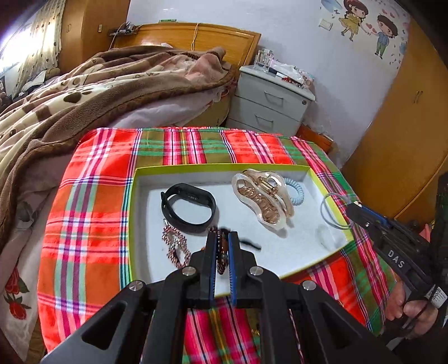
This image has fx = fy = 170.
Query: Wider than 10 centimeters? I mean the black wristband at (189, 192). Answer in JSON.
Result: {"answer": false}
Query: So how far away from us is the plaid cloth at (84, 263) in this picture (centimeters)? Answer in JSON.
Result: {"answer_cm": 12.7}
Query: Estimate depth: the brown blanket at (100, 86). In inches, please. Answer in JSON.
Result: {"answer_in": 18.5}
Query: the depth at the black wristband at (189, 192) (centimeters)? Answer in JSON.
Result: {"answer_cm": 20.1}
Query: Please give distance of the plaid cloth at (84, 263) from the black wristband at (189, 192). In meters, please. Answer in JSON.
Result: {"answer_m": 0.149}
